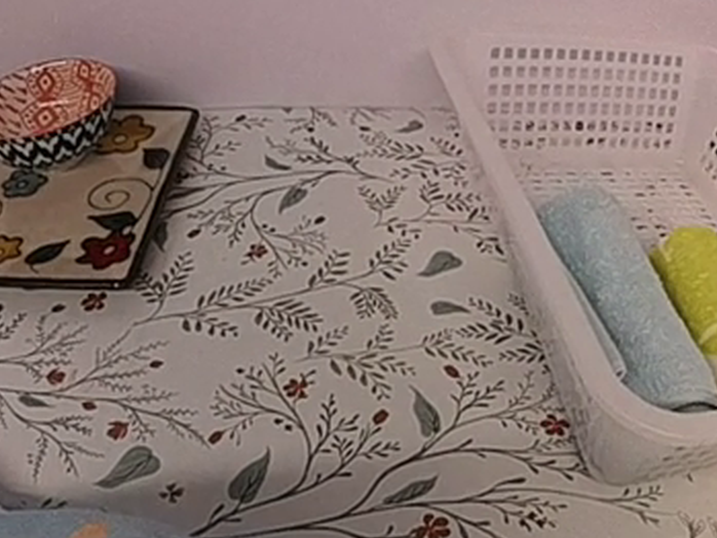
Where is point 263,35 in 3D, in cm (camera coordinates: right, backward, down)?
(-7.4, -53.6, -18.7)

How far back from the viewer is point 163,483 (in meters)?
0.317

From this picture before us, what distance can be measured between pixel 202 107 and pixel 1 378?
0.304 metres

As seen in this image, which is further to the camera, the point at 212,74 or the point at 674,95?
the point at 212,74

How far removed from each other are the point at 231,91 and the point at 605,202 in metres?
0.329

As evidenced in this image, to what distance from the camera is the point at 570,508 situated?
315 mm

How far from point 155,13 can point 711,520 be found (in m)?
0.517

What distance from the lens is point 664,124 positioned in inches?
20.43

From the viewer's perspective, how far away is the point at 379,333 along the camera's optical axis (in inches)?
15.56

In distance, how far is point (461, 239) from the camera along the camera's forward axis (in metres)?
0.460

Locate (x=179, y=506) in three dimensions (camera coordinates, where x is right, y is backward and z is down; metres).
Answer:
(-0.084, -0.309, 0.111)

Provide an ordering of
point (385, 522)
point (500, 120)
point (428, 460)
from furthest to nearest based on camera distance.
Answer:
1. point (500, 120)
2. point (428, 460)
3. point (385, 522)

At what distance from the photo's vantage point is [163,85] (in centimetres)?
56.0

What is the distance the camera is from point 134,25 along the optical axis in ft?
1.709

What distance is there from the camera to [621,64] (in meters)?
0.493

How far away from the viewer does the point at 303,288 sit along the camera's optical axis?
42.0 cm

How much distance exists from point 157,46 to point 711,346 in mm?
458

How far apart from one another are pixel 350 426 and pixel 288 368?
0.049 m

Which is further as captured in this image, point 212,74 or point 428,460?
point 212,74

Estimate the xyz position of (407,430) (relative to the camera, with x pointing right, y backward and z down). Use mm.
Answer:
(25, -347, 81)

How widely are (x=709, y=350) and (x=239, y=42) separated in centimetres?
41.2

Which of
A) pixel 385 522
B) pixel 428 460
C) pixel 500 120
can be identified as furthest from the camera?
pixel 500 120

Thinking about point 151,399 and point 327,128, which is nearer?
point 151,399
